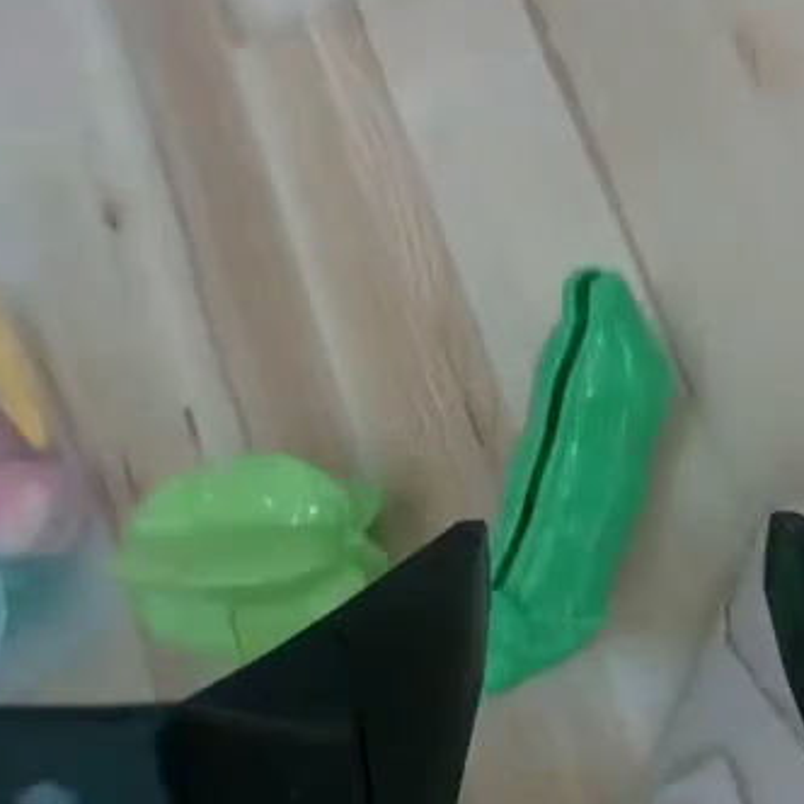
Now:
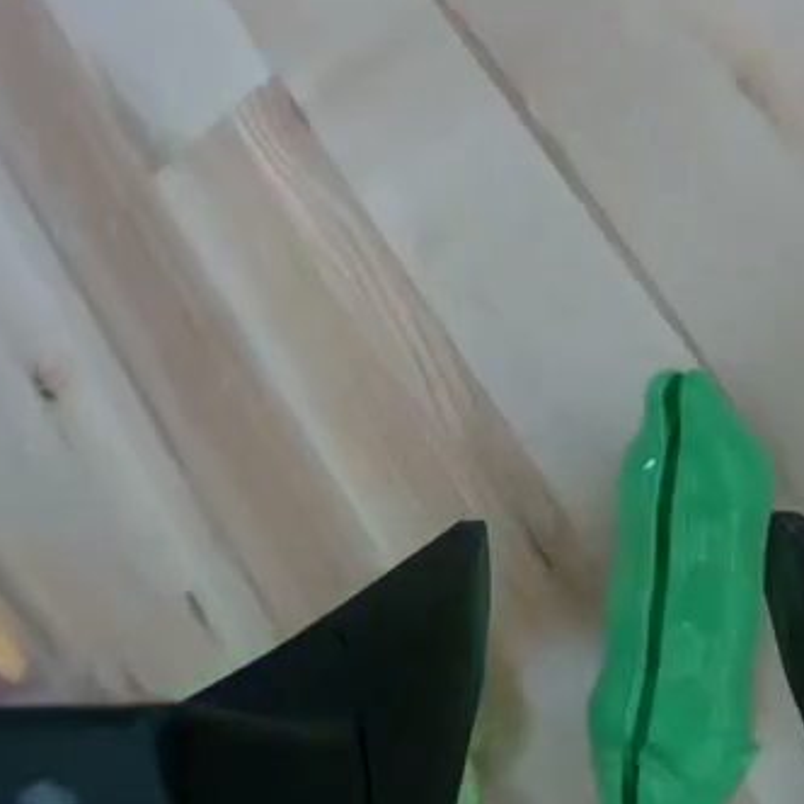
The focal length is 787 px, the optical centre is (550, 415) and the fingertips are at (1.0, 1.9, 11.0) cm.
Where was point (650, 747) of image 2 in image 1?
[508, 587]
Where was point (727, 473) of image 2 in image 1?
[627, 370]
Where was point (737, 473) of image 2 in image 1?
[635, 372]
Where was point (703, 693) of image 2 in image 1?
[565, 553]
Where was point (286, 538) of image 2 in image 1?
[272, 373]
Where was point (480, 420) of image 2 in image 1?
[449, 301]
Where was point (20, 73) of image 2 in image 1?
out of view
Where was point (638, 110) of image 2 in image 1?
[642, 51]
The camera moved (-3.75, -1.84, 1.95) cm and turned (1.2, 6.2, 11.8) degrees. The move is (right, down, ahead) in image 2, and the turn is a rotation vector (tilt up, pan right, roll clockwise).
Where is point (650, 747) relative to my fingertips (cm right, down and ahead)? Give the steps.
In image 1: (508, 587)
Lens distortion: small
Corrected for the turn = (508, 587) rotated by (-1.2, -6.2, -11.8) degrees = (460, 620)
Parallax in x = 460 - 650 = -190 px
Pixels from centre = 460 - 550 = -90 px
Depth = (focal length * move right - pixels from centre * move ahead) / parallax = (787 * (-3.75) - (-90) * 1.95) / (-190) = (-2951.25 - (-175.5)) / (-190) = -2775.75 / (-190) = 14.6 cm
Right of the camera = (x - centre x) * depth / focal length = (650 - 550) * 14.6 / 787 = 1.9 cm
Down from the camera = (y - centre y) * depth / focal length = (747 - 415) * 14.6 / 787 = 6.2 cm
Offset = (right, down, depth) - fingertips = (1.9, 6.2, 14.6) - (1.0, 1.9, 11.0) = (0.9, 4.3, 3.6) cm
If I closed now, would that point be between the fingertips? no
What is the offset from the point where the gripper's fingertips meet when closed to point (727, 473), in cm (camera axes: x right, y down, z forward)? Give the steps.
In image 1: (627, 370)
Lens distortion: small
Corrected for the turn = (627, 370) rotated by (-1.2, -6.2, -11.8) degrees = (533, 381)
Parallax in x = 533 - 727 = -194 px
Pixels from centre = 533 - 550 = -17 px
Depth = (focal length * move right - pixels from centre * move ahead) / parallax = (787 * (-3.75) - (-17) * 1.95) / (-194) = (-2951.25 - (-33.15)) / (-194) = -2918.1 / (-194) = 15.0 cm
Right of the camera = (x - centre x) * depth / focal length = (727 - 550) * 15.0 / 787 = 3.4 cm
Down from the camera = (y - centre y) * depth / focal length = (473 - 415) * 15.0 / 787 = 1.1 cm
Offset = (right, down, depth) - fingertips = (3.4, 1.1, 15.0) - (1.0, 1.9, 11.0) = (2.4, -0.8, 4.0) cm
If I closed now, would that point be between the fingertips? no
